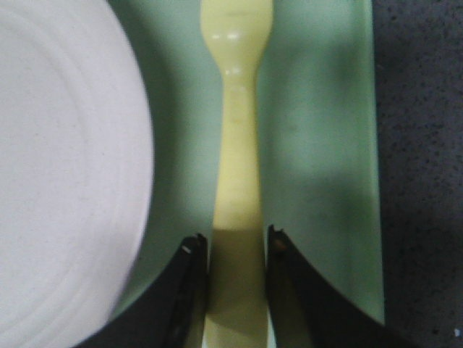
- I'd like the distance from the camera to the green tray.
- 0.158 m
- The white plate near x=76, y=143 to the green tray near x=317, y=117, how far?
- 0.108 m
